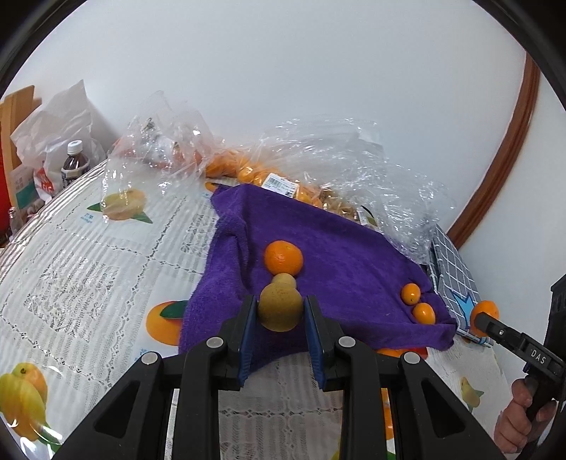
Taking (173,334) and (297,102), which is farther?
(297,102)

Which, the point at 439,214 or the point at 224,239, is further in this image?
the point at 439,214

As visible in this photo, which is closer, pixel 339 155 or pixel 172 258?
pixel 172 258

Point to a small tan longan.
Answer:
(285, 279)

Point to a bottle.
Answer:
[74, 166]

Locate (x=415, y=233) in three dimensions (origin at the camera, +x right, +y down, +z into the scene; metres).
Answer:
(0.282, -0.026, 0.388)

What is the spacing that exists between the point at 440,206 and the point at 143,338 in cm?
48.7

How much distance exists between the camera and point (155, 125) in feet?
0.80

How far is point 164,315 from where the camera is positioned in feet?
0.47

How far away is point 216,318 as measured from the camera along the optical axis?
0.14 m

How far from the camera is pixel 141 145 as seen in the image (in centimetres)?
22.9

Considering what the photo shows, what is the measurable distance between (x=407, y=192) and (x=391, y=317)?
0.25 meters

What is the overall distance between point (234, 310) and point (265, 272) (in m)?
0.09

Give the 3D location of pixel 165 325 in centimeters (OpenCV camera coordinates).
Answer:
(-8.4, 5.9, 13.6)

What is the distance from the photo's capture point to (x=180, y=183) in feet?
0.92

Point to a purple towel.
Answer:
(339, 255)

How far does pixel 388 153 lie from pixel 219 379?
549mm

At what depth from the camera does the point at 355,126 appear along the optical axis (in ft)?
1.04

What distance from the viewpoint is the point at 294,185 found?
0.38m

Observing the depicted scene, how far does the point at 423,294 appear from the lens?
306mm

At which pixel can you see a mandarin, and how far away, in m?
(284, 258), 0.213 m
